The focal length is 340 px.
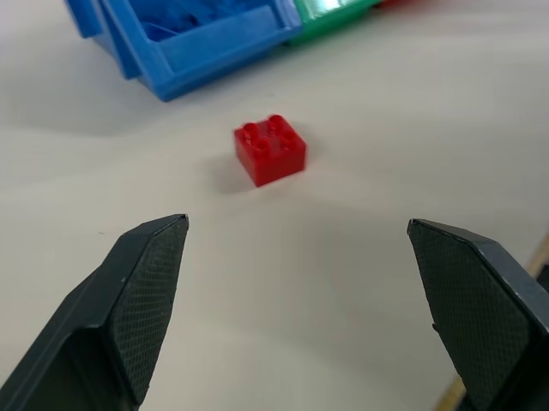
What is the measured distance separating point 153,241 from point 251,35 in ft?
0.628

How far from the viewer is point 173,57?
0.702ft

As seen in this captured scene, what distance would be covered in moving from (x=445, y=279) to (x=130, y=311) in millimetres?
71

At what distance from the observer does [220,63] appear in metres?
0.222

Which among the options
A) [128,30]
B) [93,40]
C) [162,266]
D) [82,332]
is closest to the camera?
[82,332]

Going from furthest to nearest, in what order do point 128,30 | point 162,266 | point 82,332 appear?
point 128,30 > point 162,266 > point 82,332

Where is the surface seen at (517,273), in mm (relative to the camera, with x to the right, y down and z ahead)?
(48, 14, 65)

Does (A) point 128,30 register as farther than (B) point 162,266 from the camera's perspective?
Yes

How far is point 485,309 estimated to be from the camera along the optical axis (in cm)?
6.6

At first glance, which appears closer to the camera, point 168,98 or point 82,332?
point 82,332

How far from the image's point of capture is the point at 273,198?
0.601 ft

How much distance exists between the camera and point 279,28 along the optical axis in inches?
9.19

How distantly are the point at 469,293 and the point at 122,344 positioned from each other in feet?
0.232

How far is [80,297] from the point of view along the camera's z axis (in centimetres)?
6.0

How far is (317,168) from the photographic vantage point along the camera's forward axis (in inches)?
7.63

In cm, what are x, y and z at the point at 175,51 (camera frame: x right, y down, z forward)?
(-6.3, -9.8, 21.3)

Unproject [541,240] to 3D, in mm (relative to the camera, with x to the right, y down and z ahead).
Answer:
(120, 16, 148)

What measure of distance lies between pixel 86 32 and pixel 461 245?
0.327 m

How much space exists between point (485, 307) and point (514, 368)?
0.011 metres

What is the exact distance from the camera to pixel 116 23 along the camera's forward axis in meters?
0.223

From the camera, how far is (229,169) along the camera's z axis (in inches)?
7.85

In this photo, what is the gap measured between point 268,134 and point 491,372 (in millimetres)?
153

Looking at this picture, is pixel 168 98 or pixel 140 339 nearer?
pixel 140 339
